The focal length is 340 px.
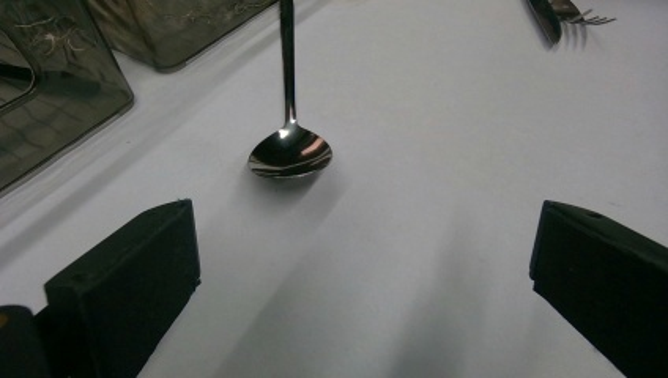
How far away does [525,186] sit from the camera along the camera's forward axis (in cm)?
16.0

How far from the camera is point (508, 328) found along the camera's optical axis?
121 mm

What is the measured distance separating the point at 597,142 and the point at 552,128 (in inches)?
0.91

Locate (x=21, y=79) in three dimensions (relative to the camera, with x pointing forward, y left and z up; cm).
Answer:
(13.4, 12.3, 4.3)

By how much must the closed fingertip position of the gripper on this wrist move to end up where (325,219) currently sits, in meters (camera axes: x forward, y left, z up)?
(0.032, 0.013, -0.006)

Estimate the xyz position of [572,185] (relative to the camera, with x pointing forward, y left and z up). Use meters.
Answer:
(0.161, -0.113, 0.002)

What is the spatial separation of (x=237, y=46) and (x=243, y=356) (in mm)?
185

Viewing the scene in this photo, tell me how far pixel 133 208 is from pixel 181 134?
0.046 metres

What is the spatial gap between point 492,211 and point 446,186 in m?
0.022

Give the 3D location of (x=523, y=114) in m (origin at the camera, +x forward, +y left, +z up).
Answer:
(0.190, -0.106, 0.042)

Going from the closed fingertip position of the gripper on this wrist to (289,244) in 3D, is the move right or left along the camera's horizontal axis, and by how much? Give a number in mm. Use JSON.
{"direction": "left", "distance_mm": 28}

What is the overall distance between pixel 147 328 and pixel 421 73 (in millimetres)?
195

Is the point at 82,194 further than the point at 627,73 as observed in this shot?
No

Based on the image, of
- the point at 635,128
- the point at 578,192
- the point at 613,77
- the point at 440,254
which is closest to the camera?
the point at 440,254

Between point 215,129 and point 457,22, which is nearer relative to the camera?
point 215,129

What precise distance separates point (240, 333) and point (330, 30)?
0.200 m

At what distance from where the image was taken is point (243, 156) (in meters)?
0.165

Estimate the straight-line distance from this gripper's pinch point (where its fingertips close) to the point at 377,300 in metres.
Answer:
0.036

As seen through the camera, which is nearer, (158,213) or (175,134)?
(158,213)

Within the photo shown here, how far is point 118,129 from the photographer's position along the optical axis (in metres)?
0.172

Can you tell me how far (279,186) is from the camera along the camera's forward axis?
0.155m

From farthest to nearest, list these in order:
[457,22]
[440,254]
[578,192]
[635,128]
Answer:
[457,22]
[635,128]
[578,192]
[440,254]

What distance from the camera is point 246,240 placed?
0.139 meters

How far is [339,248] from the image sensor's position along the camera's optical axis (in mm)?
138

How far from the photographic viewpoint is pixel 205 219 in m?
0.144

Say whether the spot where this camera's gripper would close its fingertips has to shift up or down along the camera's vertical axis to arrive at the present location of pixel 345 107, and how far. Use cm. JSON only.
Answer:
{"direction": "up", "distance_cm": 5.2}

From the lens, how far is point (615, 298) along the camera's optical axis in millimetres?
64
